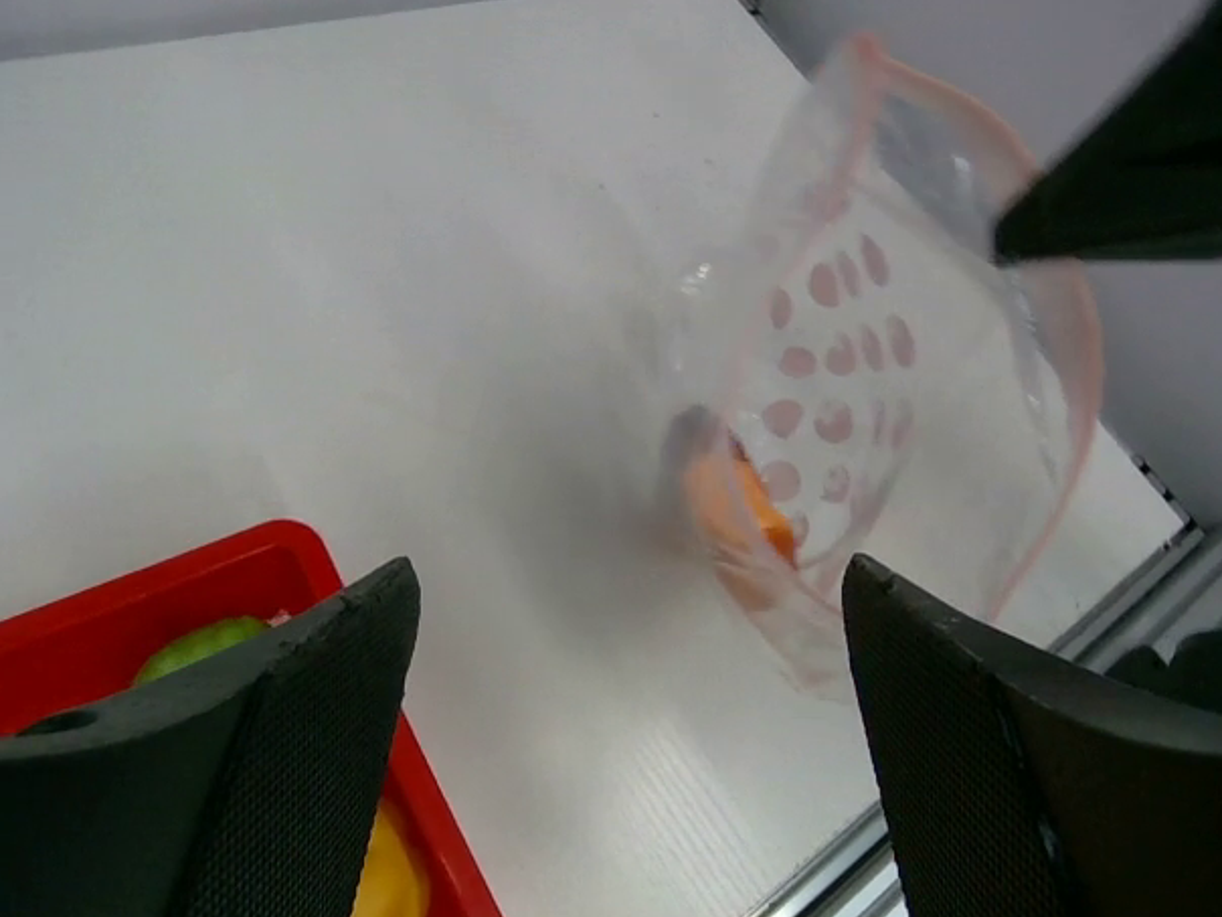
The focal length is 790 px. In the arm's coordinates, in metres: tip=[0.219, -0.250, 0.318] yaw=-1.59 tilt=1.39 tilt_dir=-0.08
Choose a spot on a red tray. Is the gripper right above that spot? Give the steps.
Red tray: pixel (75, 650)
Going straight down, the gripper lands at: (452, 779)
Error right in the picture ≈ -0.171 m
Error up in the picture ≈ 0.040 m
Picture right, in the arm's axes = (cos(yaw), sin(yaw)) = (cos(-1.59), sin(-1.59)) = (-0.019, -1.000)
Picture up, in the arm's axes = (-sin(yaw), cos(yaw)) = (1.000, -0.019)
Move = error right · picture right + error up · picture up = -0.171 · (-0.019, -1.000) + 0.040 · (1.000, -0.019) = (0.043, 0.170) m
Target = tip + move = (0.219, -0.250) + (0.043, 0.170) = (0.262, -0.080) m
Distance to move = √(0.043² + 0.170²) = 0.175 m
Lined up (within 0.02 m)? 0.175 ≥ 0.02, so no
